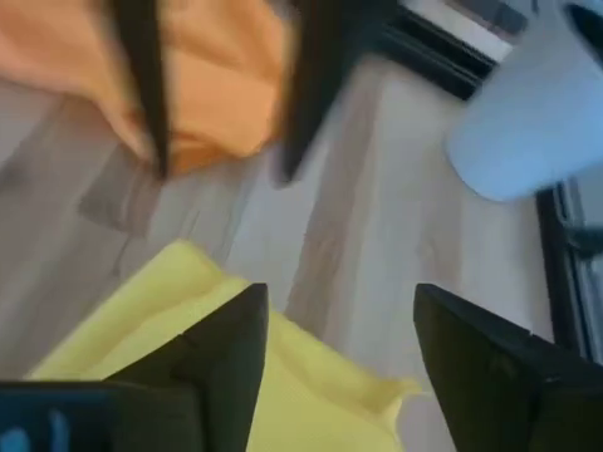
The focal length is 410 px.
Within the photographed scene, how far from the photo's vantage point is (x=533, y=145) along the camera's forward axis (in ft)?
1.035

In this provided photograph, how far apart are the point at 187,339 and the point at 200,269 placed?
154mm

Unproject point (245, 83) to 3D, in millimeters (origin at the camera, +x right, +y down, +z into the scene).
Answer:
(-38, -98, 280)

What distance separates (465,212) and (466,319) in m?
0.298

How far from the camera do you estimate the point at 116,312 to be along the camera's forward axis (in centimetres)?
19.8

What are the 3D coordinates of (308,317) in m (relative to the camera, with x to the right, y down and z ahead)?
(0.004, 0.056, 0.250)

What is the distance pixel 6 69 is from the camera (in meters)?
0.236

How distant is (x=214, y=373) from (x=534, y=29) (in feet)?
1.115

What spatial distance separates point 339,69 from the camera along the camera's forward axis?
0.340 ft

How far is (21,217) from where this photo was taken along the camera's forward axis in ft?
0.691

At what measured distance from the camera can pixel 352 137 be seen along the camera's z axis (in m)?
0.341

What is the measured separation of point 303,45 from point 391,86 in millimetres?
310

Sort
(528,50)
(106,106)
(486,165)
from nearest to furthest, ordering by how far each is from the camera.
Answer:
(106,106) < (528,50) < (486,165)

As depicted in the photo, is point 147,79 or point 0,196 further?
point 0,196

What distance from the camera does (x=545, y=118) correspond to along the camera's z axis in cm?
29.6

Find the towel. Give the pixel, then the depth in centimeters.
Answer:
[314, 389], 21.7 centimeters

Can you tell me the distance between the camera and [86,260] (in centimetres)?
21.4
